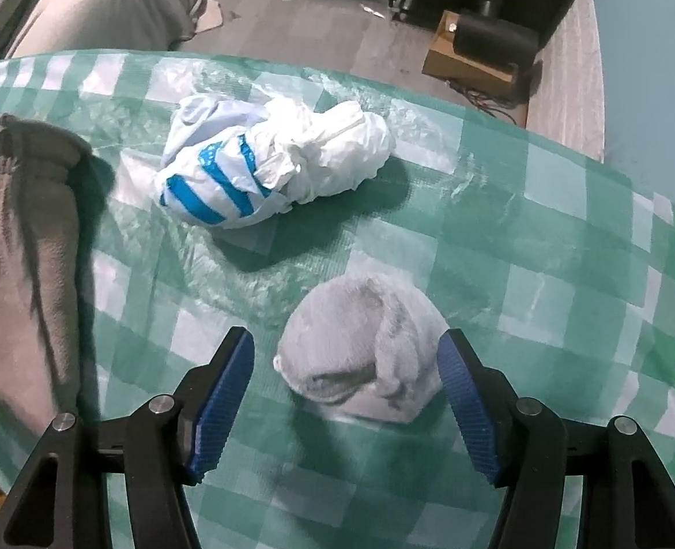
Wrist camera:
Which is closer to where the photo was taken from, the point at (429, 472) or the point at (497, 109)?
The point at (429, 472).
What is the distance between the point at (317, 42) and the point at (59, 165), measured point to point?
About 996 mm.
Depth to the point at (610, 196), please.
About 138 mm.
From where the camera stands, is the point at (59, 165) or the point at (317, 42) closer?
The point at (59, 165).
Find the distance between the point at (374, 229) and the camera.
About 151 mm.
